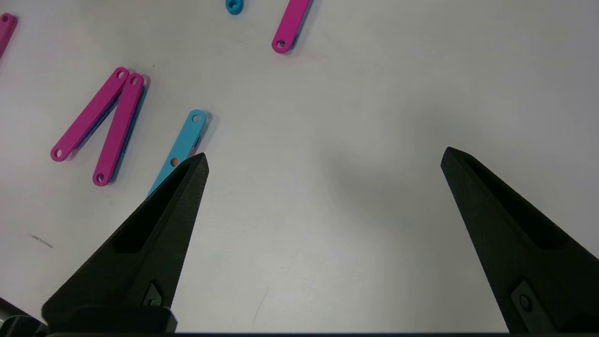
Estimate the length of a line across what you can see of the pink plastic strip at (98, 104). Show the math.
True size: about 12.9 cm
Edges: (54, 160), (127, 70)
Size in pixels = sqrt((127 - 54)^2 + (160 - 70)^2) = 116 px
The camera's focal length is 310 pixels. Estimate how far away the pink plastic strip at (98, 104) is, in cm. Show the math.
Depth = focal length * true size / size in pixels = 310 * 12.9 / 116 = 34.5 cm
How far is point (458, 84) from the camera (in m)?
0.289
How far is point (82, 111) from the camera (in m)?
0.354
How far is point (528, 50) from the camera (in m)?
0.283
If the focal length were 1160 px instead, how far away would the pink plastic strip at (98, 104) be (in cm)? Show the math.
Depth = focal length * true size / size in pixels = 1160 * 12.9 / 116 = 129.0 cm
